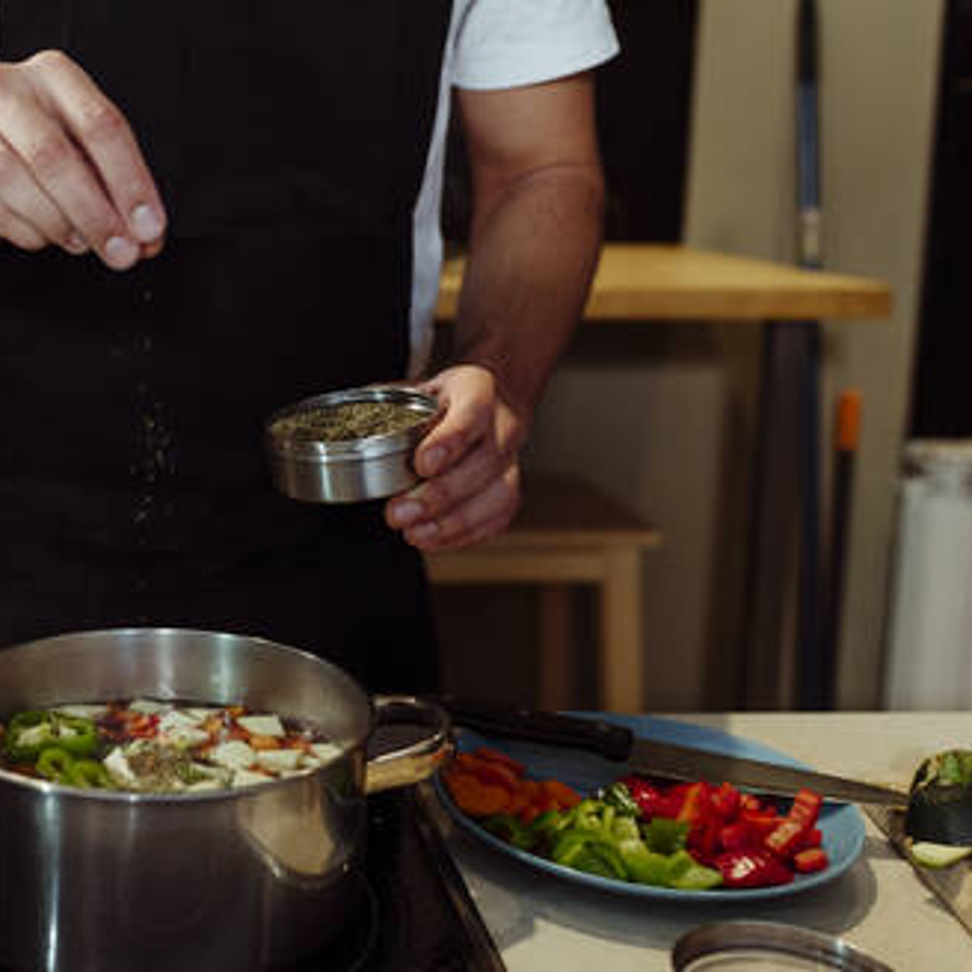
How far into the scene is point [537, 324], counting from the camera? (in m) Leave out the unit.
1.62
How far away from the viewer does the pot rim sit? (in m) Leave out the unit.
1.00
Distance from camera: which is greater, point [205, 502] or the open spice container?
point [205, 502]
